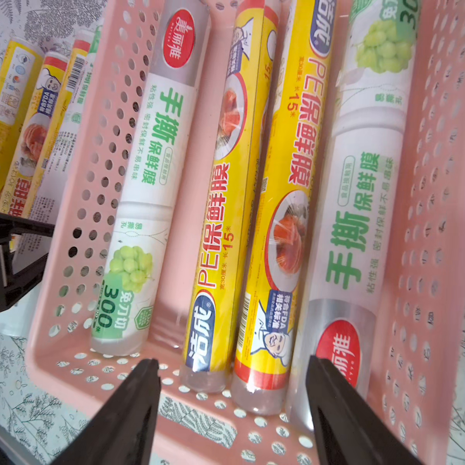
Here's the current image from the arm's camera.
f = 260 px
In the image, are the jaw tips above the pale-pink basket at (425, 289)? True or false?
false
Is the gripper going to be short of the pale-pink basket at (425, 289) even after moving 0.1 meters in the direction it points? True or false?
false
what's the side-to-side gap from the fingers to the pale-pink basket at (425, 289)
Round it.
0.11 meters to the right
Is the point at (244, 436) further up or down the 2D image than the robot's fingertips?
down
